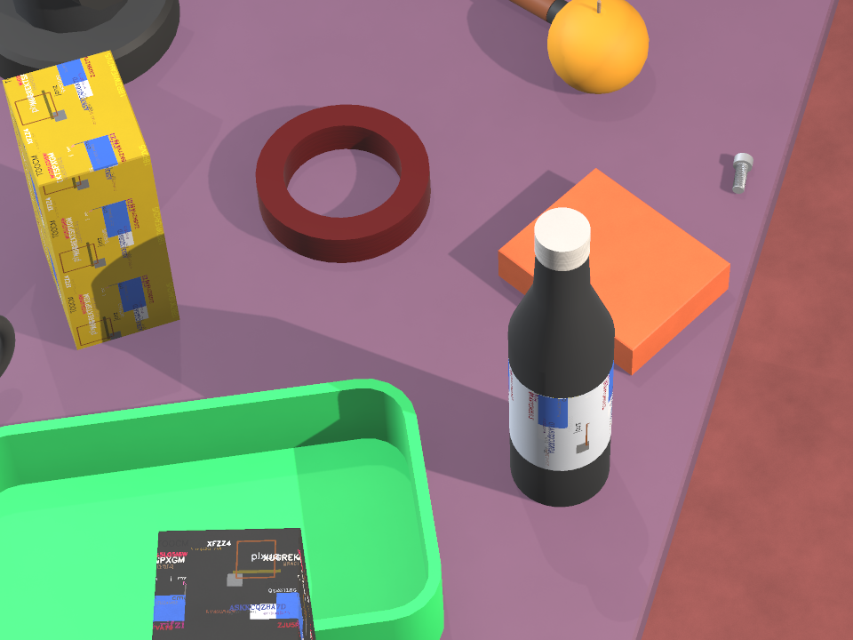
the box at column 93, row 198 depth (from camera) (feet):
5.2
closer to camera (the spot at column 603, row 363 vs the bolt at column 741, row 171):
spot at column 603, row 363
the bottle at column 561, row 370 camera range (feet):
5.0
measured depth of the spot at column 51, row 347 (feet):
5.6
